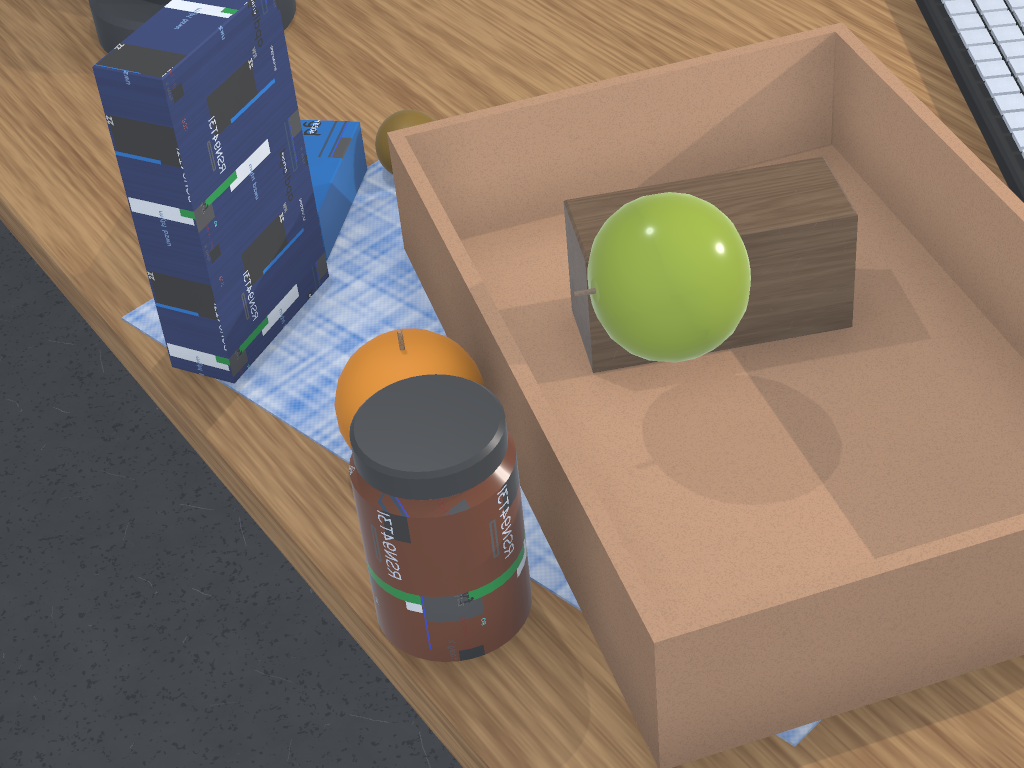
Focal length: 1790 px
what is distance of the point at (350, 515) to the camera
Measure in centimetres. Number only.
82.4
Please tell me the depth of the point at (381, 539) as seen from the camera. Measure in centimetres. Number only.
70.8
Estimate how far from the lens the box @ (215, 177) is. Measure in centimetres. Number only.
84.4
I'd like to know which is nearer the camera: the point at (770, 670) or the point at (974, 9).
point at (770, 670)
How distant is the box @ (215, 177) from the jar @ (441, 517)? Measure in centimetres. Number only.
24.2
